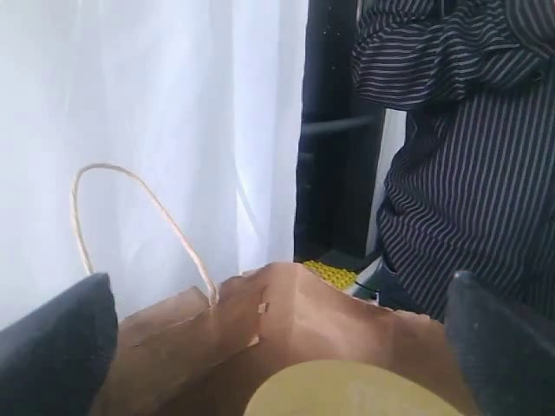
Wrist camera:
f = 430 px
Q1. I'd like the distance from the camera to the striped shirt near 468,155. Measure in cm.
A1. 56.4 centimeters

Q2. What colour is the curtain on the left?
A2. White

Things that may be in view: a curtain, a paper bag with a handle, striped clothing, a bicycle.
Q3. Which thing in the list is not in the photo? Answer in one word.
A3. Bicycle

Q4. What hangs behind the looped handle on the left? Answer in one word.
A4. Curtain

